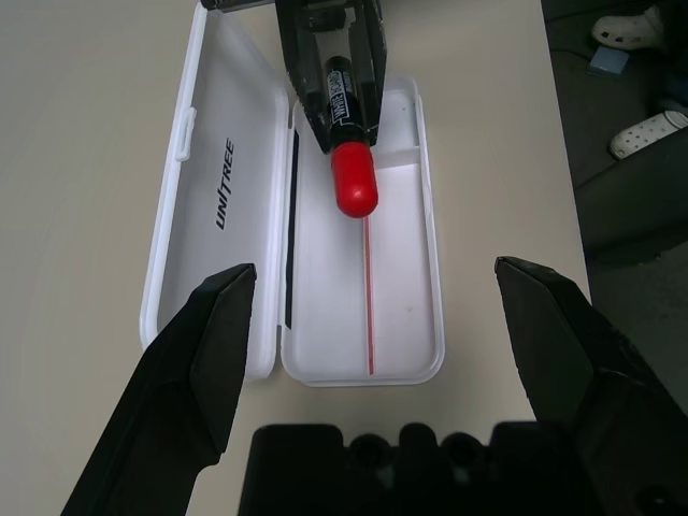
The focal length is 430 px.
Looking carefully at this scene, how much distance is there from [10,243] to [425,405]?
1.089 feet

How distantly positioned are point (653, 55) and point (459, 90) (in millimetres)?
1202

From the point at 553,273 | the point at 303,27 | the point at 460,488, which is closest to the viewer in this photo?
the point at 460,488

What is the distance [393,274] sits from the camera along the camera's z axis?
24.4 cm

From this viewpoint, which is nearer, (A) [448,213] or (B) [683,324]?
(A) [448,213]

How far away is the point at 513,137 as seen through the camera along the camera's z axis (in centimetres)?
26.0

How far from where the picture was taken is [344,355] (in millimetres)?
233

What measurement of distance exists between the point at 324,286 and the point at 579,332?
0.583 ft

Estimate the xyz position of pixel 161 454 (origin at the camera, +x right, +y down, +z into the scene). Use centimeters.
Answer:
(-3.2, 3.4, 7.4)

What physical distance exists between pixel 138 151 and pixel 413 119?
21.4 cm

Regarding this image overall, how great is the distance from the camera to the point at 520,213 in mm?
241

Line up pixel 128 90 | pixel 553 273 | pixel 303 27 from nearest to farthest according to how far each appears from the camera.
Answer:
pixel 553 273, pixel 303 27, pixel 128 90

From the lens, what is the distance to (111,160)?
1.092ft

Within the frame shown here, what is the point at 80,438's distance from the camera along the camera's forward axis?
0.253 meters

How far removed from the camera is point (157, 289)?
16.4cm

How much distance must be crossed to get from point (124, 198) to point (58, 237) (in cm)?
5.8

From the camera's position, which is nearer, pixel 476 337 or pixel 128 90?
pixel 476 337

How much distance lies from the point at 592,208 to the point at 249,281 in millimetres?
415

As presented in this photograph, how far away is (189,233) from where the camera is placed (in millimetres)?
192

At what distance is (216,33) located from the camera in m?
0.233

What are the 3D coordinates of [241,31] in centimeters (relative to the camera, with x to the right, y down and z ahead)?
(-6.2, -13.6, 25.2)

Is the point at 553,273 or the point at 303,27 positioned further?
the point at 303,27

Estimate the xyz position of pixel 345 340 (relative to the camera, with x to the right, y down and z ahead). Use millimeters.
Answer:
(1, 45, 236)
